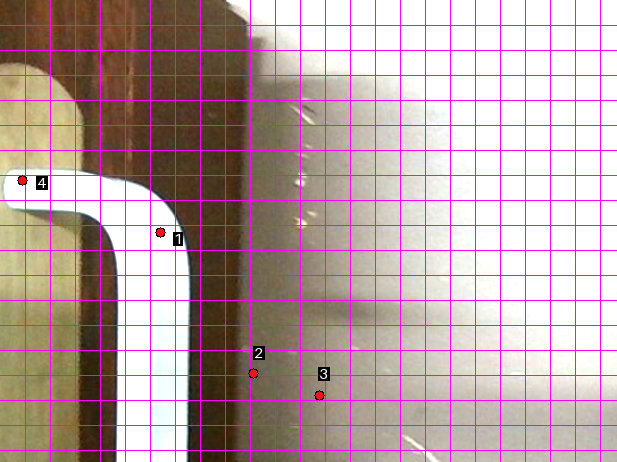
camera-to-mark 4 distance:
14.0 cm
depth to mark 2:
28.6 cm
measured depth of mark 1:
12.6 cm
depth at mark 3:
27.4 cm
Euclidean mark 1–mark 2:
17.2 cm
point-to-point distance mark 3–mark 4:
16.7 cm
